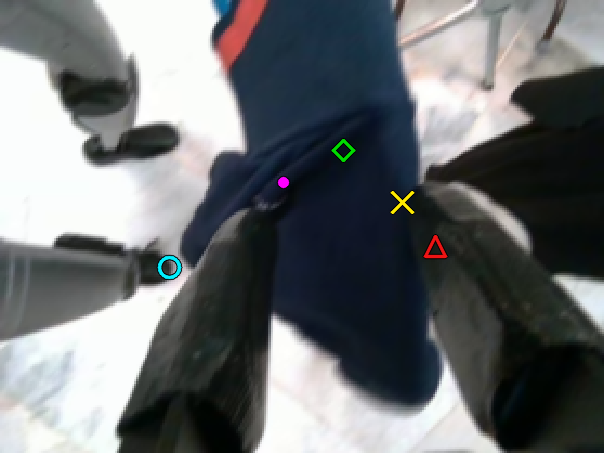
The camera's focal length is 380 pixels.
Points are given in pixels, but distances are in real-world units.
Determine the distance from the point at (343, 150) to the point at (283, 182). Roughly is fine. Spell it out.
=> two centimetres
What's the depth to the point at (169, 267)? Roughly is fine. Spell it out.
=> seventy-six centimetres
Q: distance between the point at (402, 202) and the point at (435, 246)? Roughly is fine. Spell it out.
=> two centimetres
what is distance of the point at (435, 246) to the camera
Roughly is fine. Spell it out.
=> eight centimetres
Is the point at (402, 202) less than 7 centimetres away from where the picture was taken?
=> no
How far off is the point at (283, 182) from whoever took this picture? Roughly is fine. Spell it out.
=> eleven centimetres
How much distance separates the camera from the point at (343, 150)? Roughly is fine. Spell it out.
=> ten centimetres
